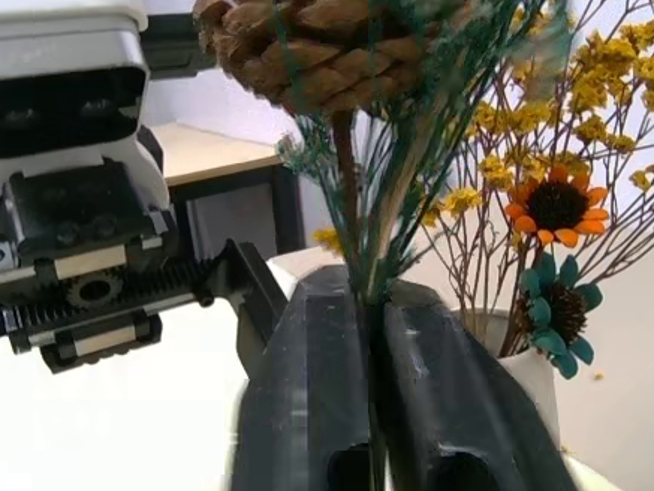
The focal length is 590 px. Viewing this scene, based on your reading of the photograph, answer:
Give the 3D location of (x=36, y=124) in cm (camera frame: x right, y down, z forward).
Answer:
(-7.2, -3.0, 14.4)

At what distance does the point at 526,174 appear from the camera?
0.251 m

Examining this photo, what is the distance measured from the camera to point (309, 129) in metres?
0.085

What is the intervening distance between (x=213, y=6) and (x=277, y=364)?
55mm

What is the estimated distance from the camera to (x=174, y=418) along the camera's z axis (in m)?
0.449

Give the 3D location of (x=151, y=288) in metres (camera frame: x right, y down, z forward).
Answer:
(-0.054, 0.013, 0.180)

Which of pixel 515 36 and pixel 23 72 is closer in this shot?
pixel 515 36

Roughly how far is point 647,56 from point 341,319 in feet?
0.703

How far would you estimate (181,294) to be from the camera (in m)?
0.186

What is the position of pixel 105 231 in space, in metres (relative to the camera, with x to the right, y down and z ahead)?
(-0.060, -0.004, 0.157)

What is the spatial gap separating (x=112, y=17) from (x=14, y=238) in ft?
0.208

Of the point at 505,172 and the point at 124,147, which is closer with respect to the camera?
the point at 124,147

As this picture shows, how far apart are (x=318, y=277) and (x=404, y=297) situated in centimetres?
1.3

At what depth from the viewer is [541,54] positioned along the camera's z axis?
11.8 centimetres

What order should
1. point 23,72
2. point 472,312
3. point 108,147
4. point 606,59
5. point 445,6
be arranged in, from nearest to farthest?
1. point 445,6
2. point 23,72
3. point 108,147
4. point 606,59
5. point 472,312

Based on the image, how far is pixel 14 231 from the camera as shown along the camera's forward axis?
153 millimetres

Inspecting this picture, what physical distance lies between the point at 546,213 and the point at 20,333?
0.643 feet

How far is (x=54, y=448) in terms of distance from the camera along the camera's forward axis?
1.389ft

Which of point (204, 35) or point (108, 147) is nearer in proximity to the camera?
point (204, 35)

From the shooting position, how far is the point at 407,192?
0.285ft

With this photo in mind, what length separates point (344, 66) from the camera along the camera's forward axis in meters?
0.080

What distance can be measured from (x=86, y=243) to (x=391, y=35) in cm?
10.9

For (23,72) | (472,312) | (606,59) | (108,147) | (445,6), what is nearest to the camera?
(445,6)
